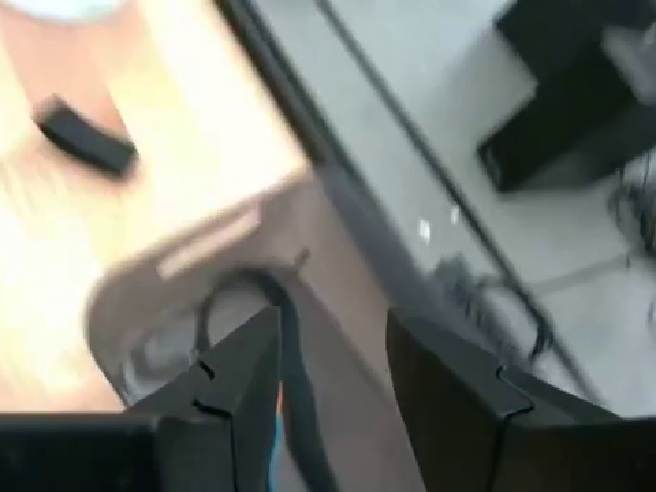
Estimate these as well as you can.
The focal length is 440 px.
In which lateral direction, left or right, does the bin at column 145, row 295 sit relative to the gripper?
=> left
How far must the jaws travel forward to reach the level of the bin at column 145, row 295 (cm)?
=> 7.7
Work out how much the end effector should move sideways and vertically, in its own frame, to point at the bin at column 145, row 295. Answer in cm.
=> 7.3 to the left and 3.1 down
